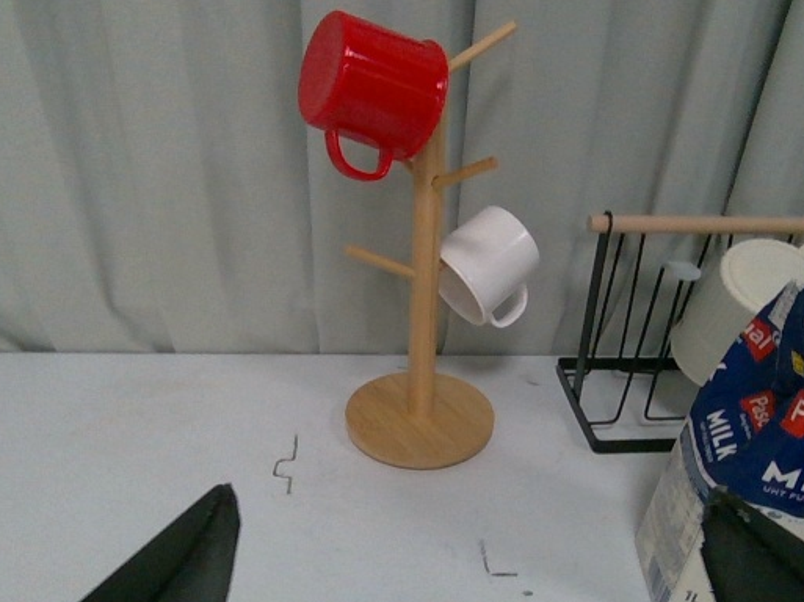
Q: Could you estimate how far the cup at [372, 87] is from the camera?
[A] 357 mm
[B] 190 mm
A: [A] 357 mm
Q: how much do we shift the wrist sideways to center the fingers on the cup at [372, 87]
[A] left: 25 mm
[B] right: 25 mm
A: [A] left: 25 mm
Q: vertical distance from gripper axis to the cup at [372, 87] (gripper frame)?
[A] up: 26 mm
[B] down: 26 mm
A: [A] up: 26 mm
